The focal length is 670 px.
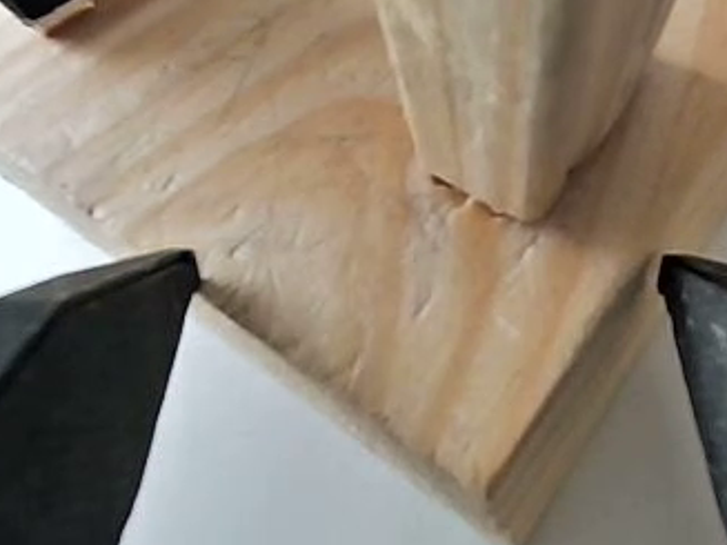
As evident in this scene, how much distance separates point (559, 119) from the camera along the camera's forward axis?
0.241 feet

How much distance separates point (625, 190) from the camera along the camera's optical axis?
9.2 cm

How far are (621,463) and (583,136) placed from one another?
55 millimetres

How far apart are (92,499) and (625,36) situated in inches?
2.92

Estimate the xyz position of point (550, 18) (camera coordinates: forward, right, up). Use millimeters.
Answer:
(59, 17, 23)

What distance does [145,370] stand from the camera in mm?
86

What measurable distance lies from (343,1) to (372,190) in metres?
0.045

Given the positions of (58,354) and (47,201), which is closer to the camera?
(58,354)

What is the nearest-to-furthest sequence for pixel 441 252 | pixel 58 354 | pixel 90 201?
pixel 58 354, pixel 441 252, pixel 90 201

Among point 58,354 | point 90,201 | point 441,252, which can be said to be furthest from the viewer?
point 90,201

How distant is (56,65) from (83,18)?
0.012m

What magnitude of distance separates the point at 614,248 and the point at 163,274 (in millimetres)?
59

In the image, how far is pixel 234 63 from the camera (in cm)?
12.4

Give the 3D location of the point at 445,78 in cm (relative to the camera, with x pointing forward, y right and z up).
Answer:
(7.7, 1.0, 2.2)

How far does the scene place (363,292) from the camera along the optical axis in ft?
0.310

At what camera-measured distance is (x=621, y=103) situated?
0.086m

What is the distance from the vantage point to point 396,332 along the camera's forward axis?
90 millimetres

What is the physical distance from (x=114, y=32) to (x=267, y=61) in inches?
1.39

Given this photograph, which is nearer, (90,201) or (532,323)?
(532,323)

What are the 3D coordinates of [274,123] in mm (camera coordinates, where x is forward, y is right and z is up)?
(114, -15, 25)

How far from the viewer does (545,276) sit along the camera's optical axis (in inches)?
3.50

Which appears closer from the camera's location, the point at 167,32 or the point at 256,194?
the point at 256,194

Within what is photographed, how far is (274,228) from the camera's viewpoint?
0.104 m
